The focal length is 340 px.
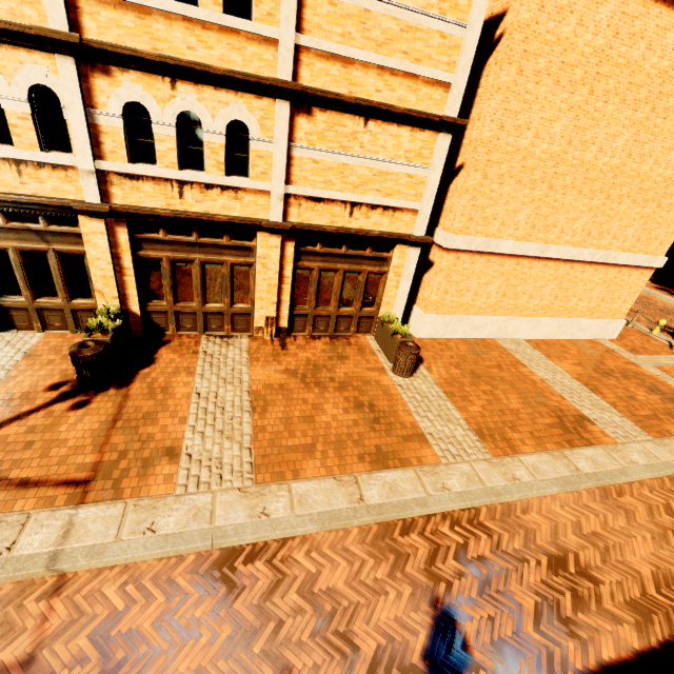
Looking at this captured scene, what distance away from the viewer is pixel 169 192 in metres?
7.64

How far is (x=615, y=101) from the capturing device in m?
9.07

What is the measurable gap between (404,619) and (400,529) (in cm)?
127

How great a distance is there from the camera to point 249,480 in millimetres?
5895

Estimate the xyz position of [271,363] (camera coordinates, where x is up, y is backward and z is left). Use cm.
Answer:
(-72, -899, 176)

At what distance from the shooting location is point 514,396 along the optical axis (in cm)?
940

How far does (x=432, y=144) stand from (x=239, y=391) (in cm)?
770

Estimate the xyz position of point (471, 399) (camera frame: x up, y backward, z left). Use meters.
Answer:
(-1.67, -8.97, -3.57)

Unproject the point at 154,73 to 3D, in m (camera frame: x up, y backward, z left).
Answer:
(5.13, -6.55, 3.55)

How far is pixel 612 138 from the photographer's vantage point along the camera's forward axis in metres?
9.60

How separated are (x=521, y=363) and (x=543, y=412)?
247 centimetres

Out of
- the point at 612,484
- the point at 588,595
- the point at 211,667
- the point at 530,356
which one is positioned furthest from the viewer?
the point at 530,356

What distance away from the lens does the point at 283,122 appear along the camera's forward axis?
7.35 metres

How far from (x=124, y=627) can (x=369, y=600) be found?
10.2ft

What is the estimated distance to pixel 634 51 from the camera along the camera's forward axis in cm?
852

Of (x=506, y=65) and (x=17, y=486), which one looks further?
(x=506, y=65)

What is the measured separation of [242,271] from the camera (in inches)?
364

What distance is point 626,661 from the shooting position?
4.57 meters

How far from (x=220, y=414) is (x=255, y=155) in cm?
583

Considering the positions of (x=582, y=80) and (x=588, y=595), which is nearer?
(x=588, y=595)

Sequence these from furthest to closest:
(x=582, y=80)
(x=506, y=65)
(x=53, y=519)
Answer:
(x=582, y=80) > (x=506, y=65) > (x=53, y=519)

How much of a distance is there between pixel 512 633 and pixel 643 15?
13.3m

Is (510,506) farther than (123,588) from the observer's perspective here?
Yes
